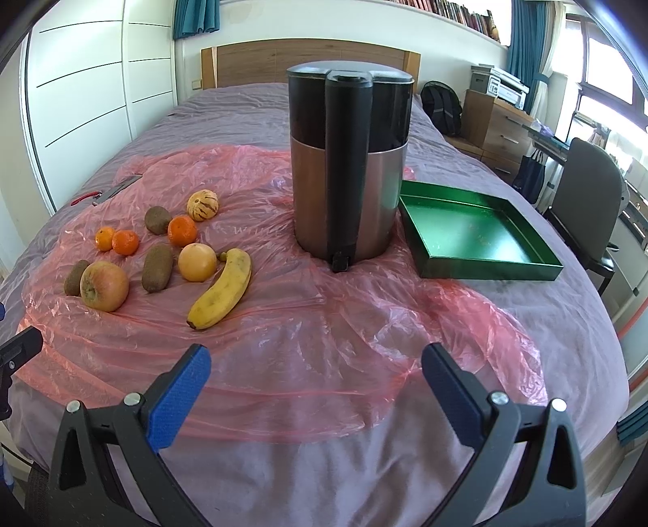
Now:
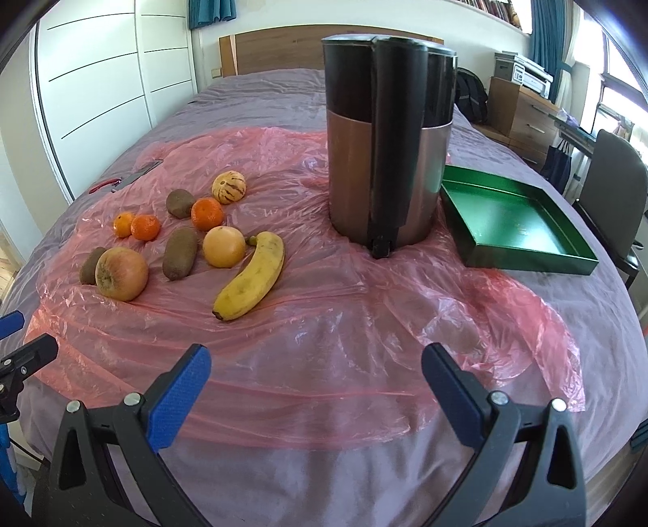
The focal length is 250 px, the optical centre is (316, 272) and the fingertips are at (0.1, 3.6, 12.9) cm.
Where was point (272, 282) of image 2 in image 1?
[240, 295]
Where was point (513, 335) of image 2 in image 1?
[465, 340]
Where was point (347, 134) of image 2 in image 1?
[306, 159]
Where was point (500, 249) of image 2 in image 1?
[455, 260]
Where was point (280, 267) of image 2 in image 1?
[247, 281]
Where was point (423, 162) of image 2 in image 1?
[378, 183]
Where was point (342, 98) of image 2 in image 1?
[302, 126]
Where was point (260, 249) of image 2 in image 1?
[229, 265]
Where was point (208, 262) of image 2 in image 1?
[183, 276]
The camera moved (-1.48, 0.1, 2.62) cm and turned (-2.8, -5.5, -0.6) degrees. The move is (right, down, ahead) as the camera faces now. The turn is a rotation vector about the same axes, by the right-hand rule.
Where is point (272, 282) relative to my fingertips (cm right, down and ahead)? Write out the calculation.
Match in image 1: (240, 295)
Lens distortion: small
With the camera's turn undone = (240, 295) rotated by (2.8, 5.5, 0.6) degrees = (266, 282)
Shift in x = 266 - 272 = -6 px, too small to triangulate
Depth by eye ~ 24.2 cm
Right of the camera = (x - centre x) * depth / focal length = (272 - 316) * 24.2 / 250 = -4.3 cm
Down from the camera = (y - centre y) * depth / focal length = (282 - 272) * 24.2 / 250 = 1.0 cm
Offset = (right, down, depth) - fingertips = (-4.3, 1.0, 24.2) - (0.1, 3.6, 12.9) = (-4.4, -2.6, 11.3) cm
Between the fingers? no
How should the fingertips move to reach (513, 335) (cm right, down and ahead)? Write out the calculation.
Match in image 1: (465, 340)
Lens distortion: too large to triangulate
Depth by eye ~ 17.2 cm
Right of the camera ~ 18.2 cm
Down from the camera ~ 5.8 cm
Offset = (right, down, depth) - fingertips = (18.2, 5.8, 17.2) - (0.1, 3.6, 12.9) = (18.1, 2.2, 4.3) cm
Between the fingers? no
